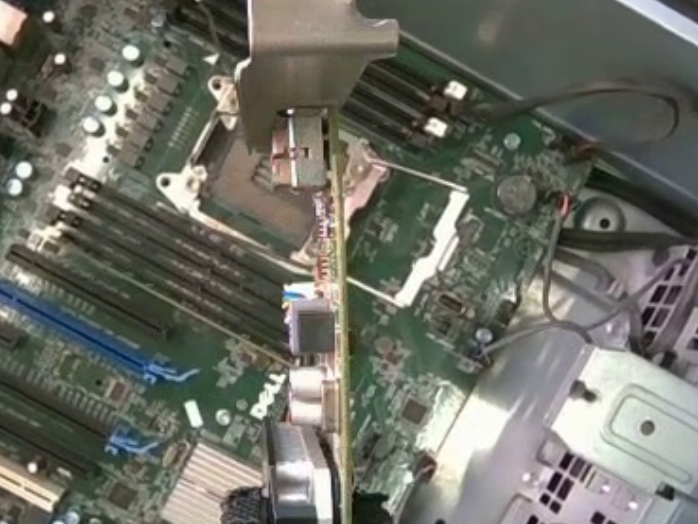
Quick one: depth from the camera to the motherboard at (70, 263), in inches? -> 14.4 inches
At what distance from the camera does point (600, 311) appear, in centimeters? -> 41.8 centimeters
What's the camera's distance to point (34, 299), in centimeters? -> 36.2 centimeters
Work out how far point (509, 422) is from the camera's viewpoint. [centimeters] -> 41.2 centimeters
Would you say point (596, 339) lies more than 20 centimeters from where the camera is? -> Yes
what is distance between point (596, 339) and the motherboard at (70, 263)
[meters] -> 0.280 meters
